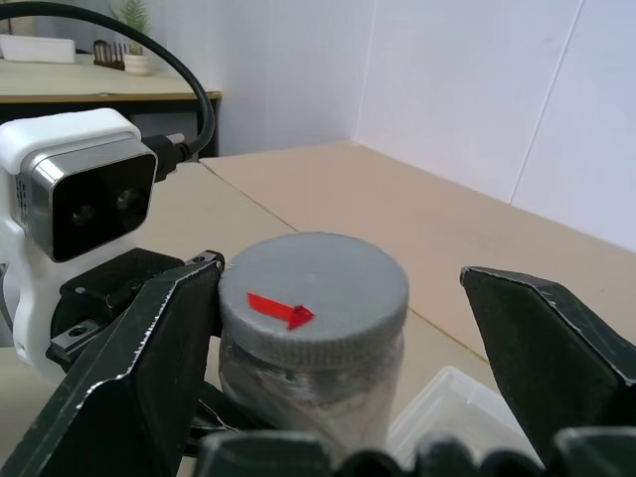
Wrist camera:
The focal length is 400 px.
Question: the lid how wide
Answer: 0.045 m.

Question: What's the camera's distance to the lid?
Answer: 0.096 m.

